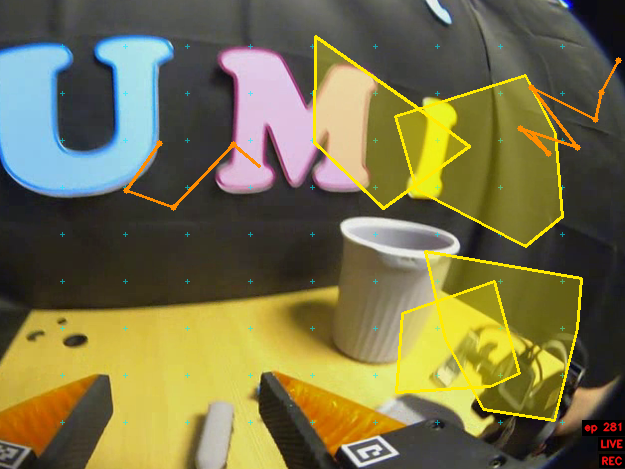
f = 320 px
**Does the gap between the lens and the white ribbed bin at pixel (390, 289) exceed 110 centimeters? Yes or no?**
no

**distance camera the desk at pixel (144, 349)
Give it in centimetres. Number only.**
47.5

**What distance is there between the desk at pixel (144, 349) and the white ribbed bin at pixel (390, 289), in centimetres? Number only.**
43.9

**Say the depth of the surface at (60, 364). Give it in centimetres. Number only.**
36.3

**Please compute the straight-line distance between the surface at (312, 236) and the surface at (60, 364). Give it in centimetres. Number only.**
56.2

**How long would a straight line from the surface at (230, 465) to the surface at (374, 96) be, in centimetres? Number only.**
75.1

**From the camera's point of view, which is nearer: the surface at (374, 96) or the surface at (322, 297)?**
surface at (374, 96)

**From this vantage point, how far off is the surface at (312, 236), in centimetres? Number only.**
67.1

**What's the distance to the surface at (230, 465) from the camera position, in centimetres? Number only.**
27.7

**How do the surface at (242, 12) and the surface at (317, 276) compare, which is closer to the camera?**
surface at (242, 12)

